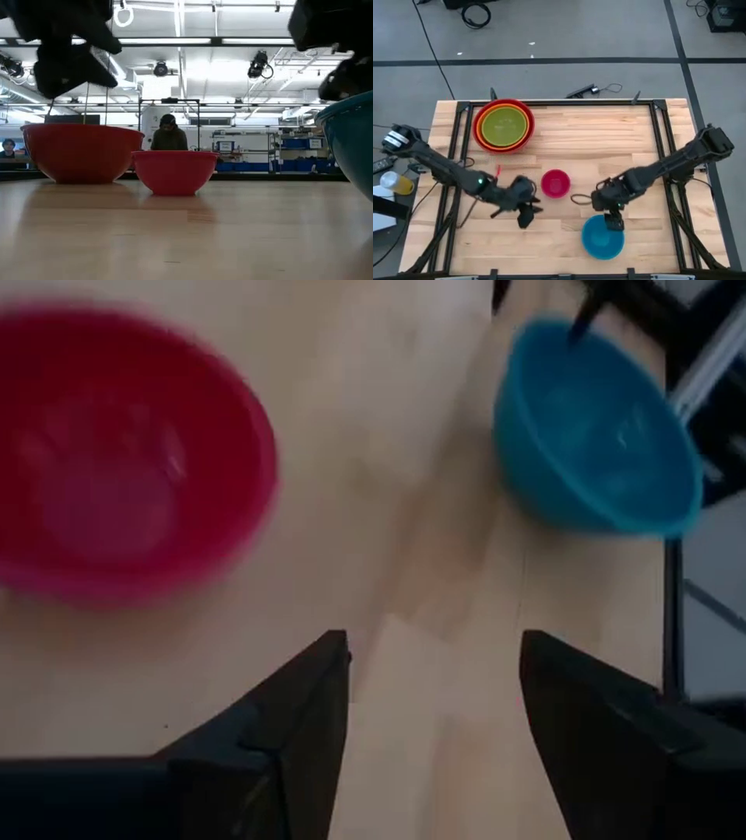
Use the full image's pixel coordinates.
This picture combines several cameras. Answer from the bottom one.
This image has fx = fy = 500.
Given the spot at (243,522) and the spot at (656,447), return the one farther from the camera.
spot at (656,447)
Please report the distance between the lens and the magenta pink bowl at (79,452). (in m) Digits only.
0.212
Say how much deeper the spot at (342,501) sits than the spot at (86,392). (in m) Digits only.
0.069
